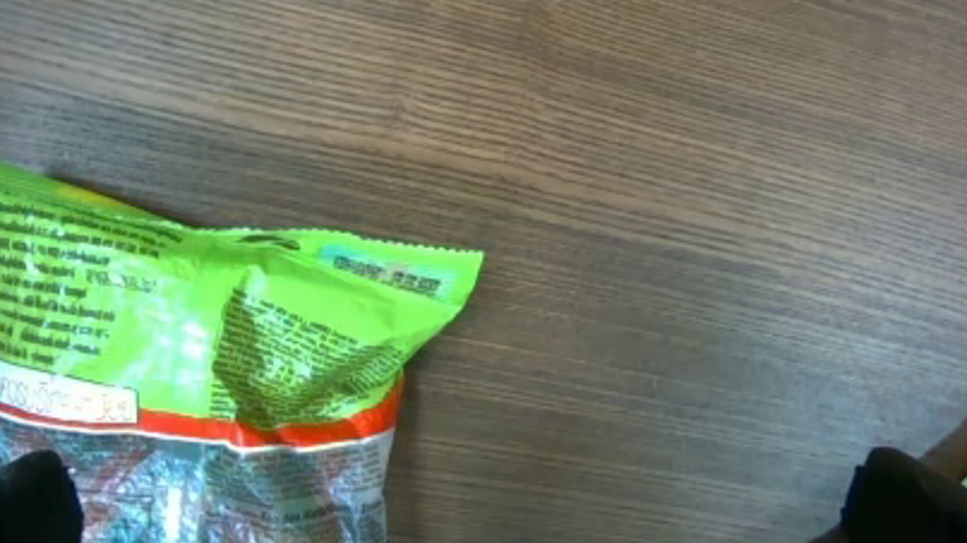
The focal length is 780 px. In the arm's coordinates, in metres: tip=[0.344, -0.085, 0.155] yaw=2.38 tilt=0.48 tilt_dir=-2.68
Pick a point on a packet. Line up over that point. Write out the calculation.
Packet: pixel (195, 349)
Going straight down, the gripper lands at: (381, 328)
Gap right in the picture ≈ -0.051 m
Gap up in the picture ≈ -0.004 m
Picture right, in the arm's axes = (cos(yaw), sin(yaw)) = (cos(2.38), sin(2.38)) = (-0.724, 0.690)
Picture up, in the arm's axes = (-sin(yaw), cos(yaw)) = (-0.690, -0.724)
Move = gap right * picture right + gap up * picture up = -0.051 * (-0.724, 0.690) + (-0.004) * (-0.690, -0.724) = (0.040, -0.032) m
Target = tip + move = (0.344, -0.085) + (0.040, -0.032) = (0.384, -0.117) m
Distance to move = sqrt(0.040^2 + (-0.032)^2) = 0.051 m
Already lined up (within 0.02 m)? 0.051 >= 0.02, so no
